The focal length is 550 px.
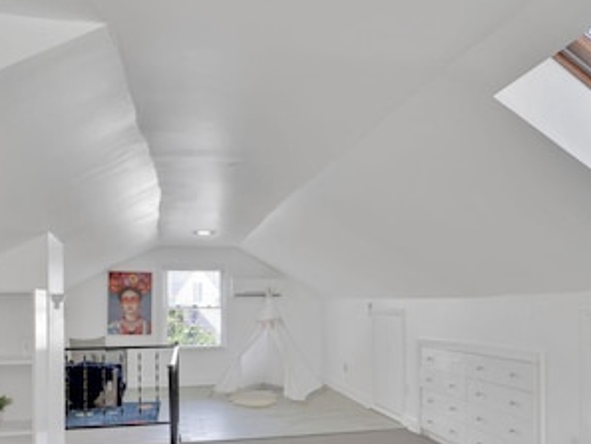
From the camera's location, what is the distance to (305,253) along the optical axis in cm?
634

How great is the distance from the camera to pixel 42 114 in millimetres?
2290

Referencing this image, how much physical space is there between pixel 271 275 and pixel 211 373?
1.85 metres

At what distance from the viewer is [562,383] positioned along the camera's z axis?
351cm

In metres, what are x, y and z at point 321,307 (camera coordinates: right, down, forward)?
(0.41, 1.42, 8.76)

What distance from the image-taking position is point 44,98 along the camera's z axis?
7.12 feet

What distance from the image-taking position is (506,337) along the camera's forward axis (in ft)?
13.6

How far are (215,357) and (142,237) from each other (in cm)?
278

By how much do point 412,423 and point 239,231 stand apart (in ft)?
9.65

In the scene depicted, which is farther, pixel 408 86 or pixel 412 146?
pixel 412 146

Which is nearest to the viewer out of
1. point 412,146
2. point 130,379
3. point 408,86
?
point 408,86

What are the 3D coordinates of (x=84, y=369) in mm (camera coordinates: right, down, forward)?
(-2320, 1632, 5842)

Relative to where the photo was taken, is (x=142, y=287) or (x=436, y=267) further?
(x=142, y=287)

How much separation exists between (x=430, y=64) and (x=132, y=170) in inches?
84.9

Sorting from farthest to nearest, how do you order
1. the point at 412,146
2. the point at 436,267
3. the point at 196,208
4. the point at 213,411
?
1. the point at 213,411
2. the point at 196,208
3. the point at 436,267
4. the point at 412,146

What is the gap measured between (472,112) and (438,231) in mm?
1365

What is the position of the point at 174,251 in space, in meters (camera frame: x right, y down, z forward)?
(-1.92, 0.51, 8.65)

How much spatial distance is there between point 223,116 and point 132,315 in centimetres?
636

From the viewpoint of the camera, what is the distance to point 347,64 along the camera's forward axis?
2184mm

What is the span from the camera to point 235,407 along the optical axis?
6.70 metres

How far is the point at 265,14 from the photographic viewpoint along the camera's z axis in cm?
182

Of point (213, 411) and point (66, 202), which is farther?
point (213, 411)

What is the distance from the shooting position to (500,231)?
332 centimetres
